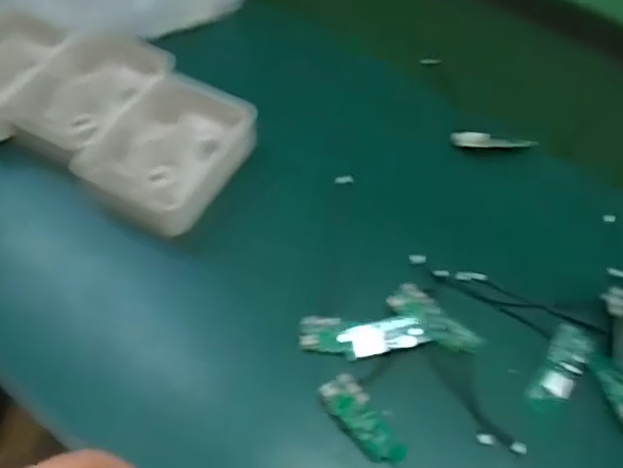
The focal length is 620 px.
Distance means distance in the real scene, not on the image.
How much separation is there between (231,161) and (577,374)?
30.9 cm

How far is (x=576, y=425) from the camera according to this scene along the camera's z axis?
1.396 ft

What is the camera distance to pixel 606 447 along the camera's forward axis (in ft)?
1.376

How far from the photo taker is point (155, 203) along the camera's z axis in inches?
19.06

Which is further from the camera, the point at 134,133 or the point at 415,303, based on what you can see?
the point at 134,133

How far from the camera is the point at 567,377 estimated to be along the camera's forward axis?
44.2 centimetres

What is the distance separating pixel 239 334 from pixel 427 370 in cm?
16.7

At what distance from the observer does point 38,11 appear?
0.575 metres

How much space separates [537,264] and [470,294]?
0.099 meters

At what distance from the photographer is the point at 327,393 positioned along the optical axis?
1.406 ft

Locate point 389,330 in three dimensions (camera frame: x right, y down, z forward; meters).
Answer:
(0.057, 0.070, 0.456)

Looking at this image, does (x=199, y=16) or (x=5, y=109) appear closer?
(x=5, y=109)

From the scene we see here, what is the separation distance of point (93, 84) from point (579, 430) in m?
0.478

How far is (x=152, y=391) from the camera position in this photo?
48.6 cm

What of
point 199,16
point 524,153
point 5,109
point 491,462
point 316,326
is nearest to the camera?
point 491,462

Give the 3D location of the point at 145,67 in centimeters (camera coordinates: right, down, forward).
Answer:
(-15.4, -15.4, 57.7)

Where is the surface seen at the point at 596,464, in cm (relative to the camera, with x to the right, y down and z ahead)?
(19.0, 15.3, 41.5)

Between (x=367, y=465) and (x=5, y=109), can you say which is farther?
(x=5, y=109)

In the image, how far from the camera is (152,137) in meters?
0.530

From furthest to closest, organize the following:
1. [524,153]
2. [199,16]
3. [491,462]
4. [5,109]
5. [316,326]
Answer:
[199,16]
[524,153]
[5,109]
[316,326]
[491,462]

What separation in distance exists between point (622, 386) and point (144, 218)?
374mm

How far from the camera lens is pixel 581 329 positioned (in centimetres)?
46.1

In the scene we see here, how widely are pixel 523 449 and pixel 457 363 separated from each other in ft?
0.230
